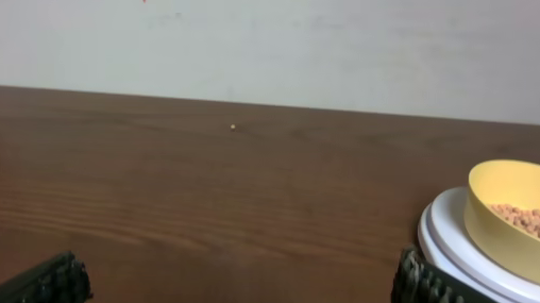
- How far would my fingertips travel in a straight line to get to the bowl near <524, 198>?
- 344 millimetres.
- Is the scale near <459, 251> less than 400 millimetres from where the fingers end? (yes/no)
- Yes.
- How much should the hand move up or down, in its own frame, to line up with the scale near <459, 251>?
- 123 millimetres down.
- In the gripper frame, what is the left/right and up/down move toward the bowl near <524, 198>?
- 262 millimetres right / 105 millimetres down.
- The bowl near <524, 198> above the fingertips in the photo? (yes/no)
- Yes.
